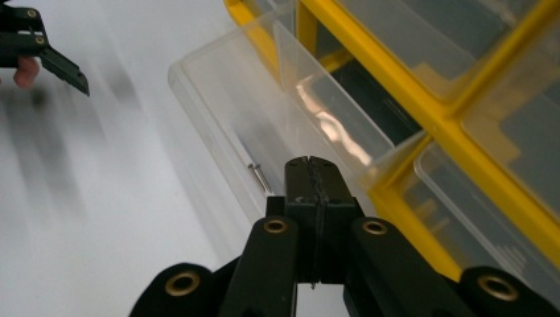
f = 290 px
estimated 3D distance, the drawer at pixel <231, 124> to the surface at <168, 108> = 0.068 m
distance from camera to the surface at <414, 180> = 0.180 m
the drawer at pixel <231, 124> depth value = 0.273 m
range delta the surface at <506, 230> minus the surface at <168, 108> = -0.162 m
